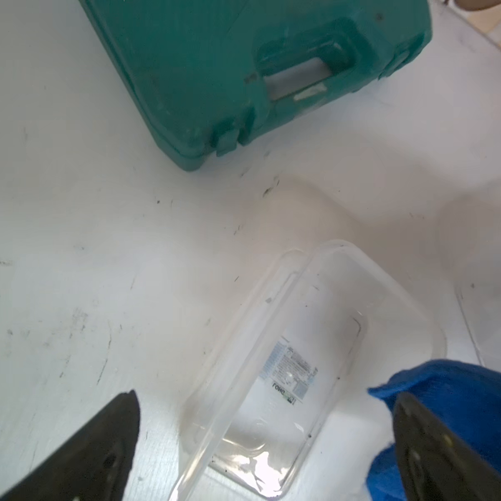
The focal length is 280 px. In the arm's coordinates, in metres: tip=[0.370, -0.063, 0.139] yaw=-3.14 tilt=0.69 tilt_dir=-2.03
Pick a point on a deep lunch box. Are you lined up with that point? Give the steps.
Deep lunch box: at (378, 277)
Spot straight below the gripper: (209, 346)
Offset right in the image ≈ 0.151 m
Offset up in the image ≈ 0.049 m
Image right, in the arm's axes = (cos(yaw), sin(yaw)) = (cos(-3.14), sin(-3.14)) = (-1.000, -0.002)
Image up, in the arm's axes = (-sin(yaw), cos(yaw)) = (0.002, -1.000)
Move = offset right * image right + offset up * image up = 0.151 * (-1.000, -0.002) + 0.049 * (0.002, -1.000) = (-0.151, -0.049) m
Target = tip + move = (0.370, -0.063) + (-0.151, -0.049) = (0.219, -0.112) m
Length of the move = sqrt((-0.151)^2 + (-0.049)^2) = 0.159 m
Lined up (within 0.02 m)? 0.159 >= 0.02, so no
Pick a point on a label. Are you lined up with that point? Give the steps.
Label: at (289, 372)
Spot straight below the gripper: (209, 346)
Offset right in the image ≈ 0.064 m
Offset up in the image ≈ -0.023 m
Image right, in the arm's axes = (cos(yaw), sin(yaw)) = (cos(-3.14), sin(-3.14)) = (-1.000, -0.002)
Image up, in the arm's axes = (-sin(yaw), cos(yaw)) = (0.002, -1.000)
Move = offset right * image right + offset up * image up = 0.064 * (-1.000, -0.002) + (-0.023) * (0.002, -1.000) = (-0.064, 0.023) m
Target = tip + move = (0.370, -0.063) + (-0.064, 0.023) = (0.306, -0.040) m
Length of the move = sqrt((-0.064)^2 + 0.023^2) = 0.068 m
Lined up (within 0.02 m)? 0.068 >= 0.02, so no
